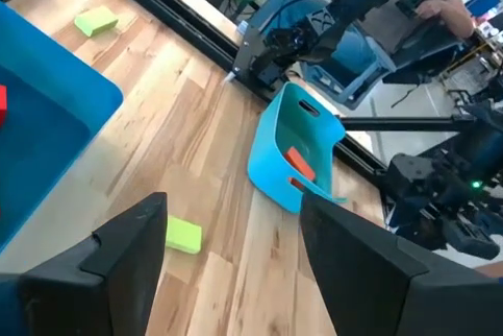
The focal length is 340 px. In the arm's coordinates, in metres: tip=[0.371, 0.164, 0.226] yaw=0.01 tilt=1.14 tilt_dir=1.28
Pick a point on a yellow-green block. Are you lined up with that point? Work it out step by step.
Yellow-green block: pixel (182, 232)
Spot straight below the gripper: below the picture
Error right in the picture ≈ 0.097 m
Error up in the picture ≈ 0.115 m
Picture right, in the arm's axes = (cos(yaw), sin(yaw)) = (cos(0.01), sin(0.01)) = (1.000, 0.010)
Picture up, in the arm's axes = (-sin(yaw), cos(yaw)) = (-0.010, 1.000)
Move = error right × picture right + error up × picture up = 0.097 × (1.000, 0.010) + 0.115 × (-0.010, 1.000) = (0.096, 0.116) m
Target = tip + move = (0.371, 0.164) + (0.096, 0.116) = (0.467, 0.280) m
Length of the move = √(0.096² + 0.116²) = 0.151 m
Lined up (within 0.02 m)? 0.151 ≥ 0.02, so no
